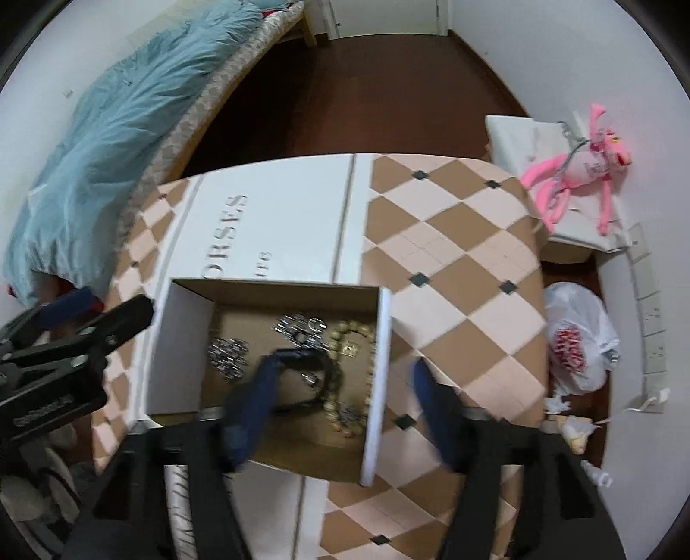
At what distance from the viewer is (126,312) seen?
103 mm

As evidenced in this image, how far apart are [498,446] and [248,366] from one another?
0.701 feet

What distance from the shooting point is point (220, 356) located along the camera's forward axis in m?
0.232

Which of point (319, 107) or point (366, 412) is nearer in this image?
point (366, 412)

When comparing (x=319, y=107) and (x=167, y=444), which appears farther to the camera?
(x=319, y=107)

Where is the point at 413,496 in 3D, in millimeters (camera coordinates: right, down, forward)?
(59, 168, 167)

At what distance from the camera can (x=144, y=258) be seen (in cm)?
30.3

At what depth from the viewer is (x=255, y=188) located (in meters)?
0.295

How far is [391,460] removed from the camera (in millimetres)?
182

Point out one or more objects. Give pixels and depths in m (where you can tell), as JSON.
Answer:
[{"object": "pink plush toy", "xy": [578, 166]}, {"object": "cardboard box", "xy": [173, 345], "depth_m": 0.192}]

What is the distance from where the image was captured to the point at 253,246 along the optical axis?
267mm

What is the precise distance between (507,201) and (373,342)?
20.4cm

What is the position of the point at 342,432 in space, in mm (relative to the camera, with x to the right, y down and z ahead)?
(0, 109, 189)

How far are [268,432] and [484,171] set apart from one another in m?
0.346

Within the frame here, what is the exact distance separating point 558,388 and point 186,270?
82.2 centimetres

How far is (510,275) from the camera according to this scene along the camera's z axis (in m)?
0.208

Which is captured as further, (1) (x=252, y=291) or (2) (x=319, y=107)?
(2) (x=319, y=107)

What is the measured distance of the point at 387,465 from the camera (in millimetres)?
181
